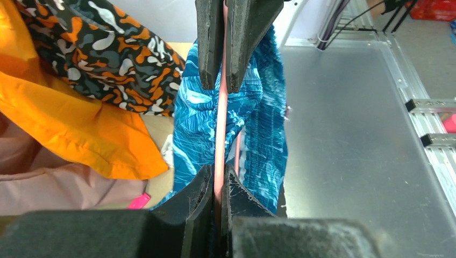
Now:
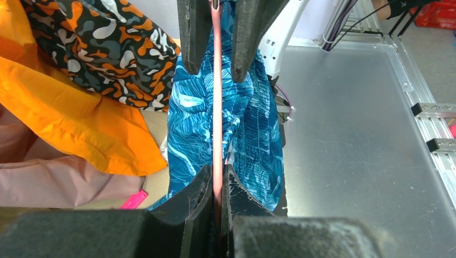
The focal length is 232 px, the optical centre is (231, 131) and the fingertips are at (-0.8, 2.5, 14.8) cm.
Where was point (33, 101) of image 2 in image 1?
[39, 115]
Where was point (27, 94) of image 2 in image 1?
[33, 109]
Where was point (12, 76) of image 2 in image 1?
[19, 92]
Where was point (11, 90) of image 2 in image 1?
[18, 106]
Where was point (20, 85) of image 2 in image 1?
[27, 100]
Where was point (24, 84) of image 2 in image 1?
[30, 99]
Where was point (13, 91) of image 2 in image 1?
[20, 106]
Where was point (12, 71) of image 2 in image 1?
[19, 88]
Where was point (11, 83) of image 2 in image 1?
[18, 99]
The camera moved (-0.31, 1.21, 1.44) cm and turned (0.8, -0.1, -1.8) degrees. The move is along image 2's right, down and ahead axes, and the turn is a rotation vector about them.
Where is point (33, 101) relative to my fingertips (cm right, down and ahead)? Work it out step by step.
Match in image 1: (39, 115)
Lens distortion: small
Without the rotation = (39, 115) rotated by (-0.8, 0.1, 1.8) degrees = (40, 112)
Disparity in y = 112 - 101 = 11 px
Pixels from centre = 112 - 131 = -19 px
Depth = (focal length · move down - pixels from centre · move ahead) / disparity = (232 · 1.21 - (-19) · 1.44) / 11 = (280.72 - (-27.36)) / 11 = 308.08 / 11 = 28.0 cm
Right of the camera ≈ -24.3 cm
Down from the camera ≈ -3.6 cm
Offset = (right, down, depth) - fingertips = (-24.3, -3.6, 28.0) - (-0.8, 2.5, 14.8) = (-23.5, -6.1, 13.2) cm
Between the fingers? no
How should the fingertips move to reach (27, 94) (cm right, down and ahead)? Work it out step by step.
Match in image 1: (33, 109)
Lens distortion: small, but the parallax is too slight for a reliable depth
Depth by eye ≈ 26.6 cm
Right of the camera ≈ -23.8 cm
Down from the camera ≈ -4.3 cm
Offset = (right, down, depth) - fingertips = (-23.8, -4.3, 26.6) - (-0.8, 2.5, 14.8) = (-23.0, -6.8, 11.8) cm
Between the fingers? no
